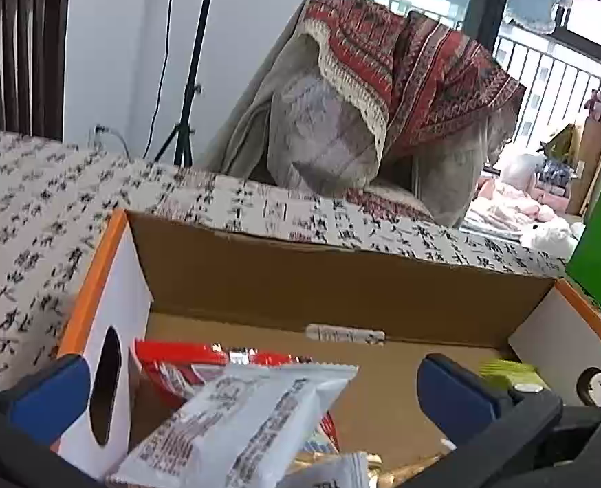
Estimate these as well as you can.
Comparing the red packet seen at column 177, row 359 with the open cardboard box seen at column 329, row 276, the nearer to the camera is the red packet.
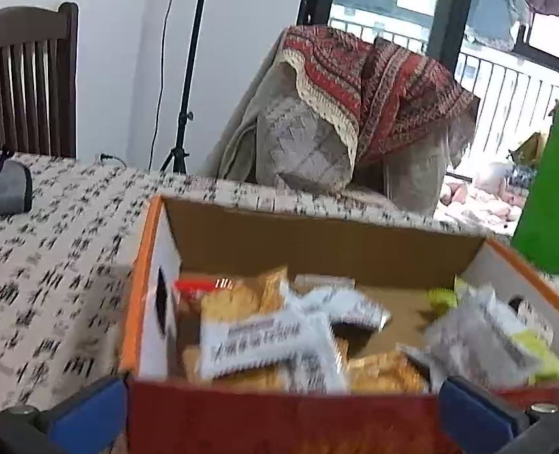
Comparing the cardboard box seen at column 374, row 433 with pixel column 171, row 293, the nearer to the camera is the cardboard box seen at column 374, row 433.
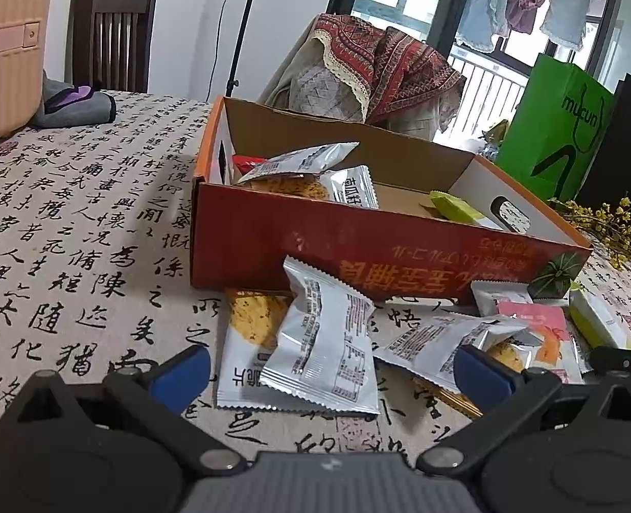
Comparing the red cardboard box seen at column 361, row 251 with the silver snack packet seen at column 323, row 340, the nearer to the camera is the silver snack packet.
